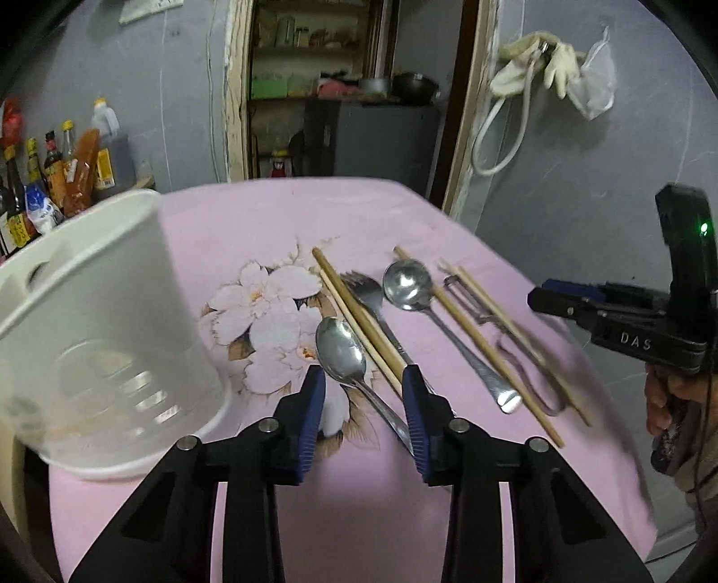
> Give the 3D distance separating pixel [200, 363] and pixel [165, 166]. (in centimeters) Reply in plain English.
I'd say 67.4 cm.
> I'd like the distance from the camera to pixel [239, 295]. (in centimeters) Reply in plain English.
Its depth is about 21.6 cm.
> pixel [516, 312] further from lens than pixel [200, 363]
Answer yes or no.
Yes.
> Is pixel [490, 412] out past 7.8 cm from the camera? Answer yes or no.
Yes.
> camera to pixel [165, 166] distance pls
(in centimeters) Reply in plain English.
Somewhere near 49.4 cm.
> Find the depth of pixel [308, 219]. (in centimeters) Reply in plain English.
Somewhere near 32.1 cm.
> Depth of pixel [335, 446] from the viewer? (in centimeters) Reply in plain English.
Roughly 13.7 cm from the viewpoint.
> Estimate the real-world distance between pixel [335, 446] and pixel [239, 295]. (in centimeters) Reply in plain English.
roughly 14.6 cm
